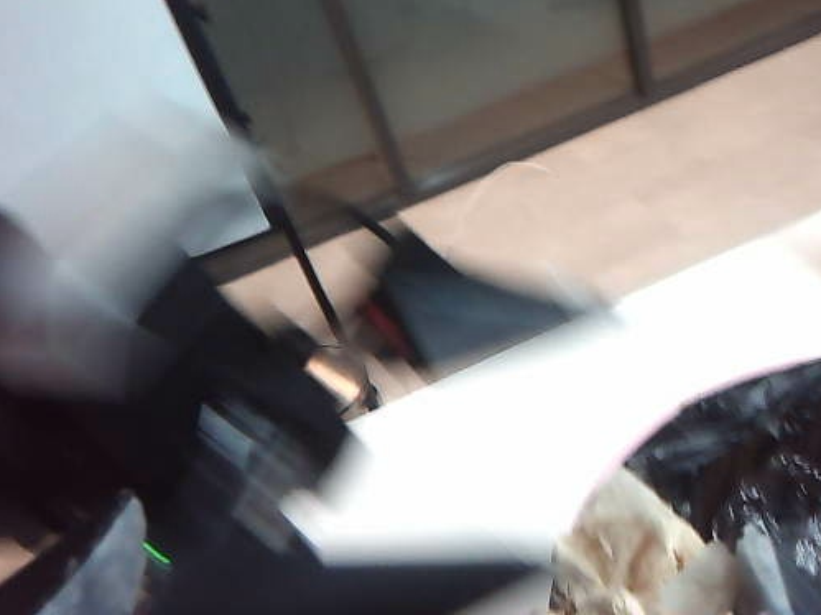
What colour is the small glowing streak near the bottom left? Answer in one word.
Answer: Green
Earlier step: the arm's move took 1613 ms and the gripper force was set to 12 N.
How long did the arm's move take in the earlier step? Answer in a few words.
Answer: 1613 ms
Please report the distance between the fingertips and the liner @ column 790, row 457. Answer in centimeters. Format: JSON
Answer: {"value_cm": 27.8}
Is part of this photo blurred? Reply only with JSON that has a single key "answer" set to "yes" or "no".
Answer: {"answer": "yes"}
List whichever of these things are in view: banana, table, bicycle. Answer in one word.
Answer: Table
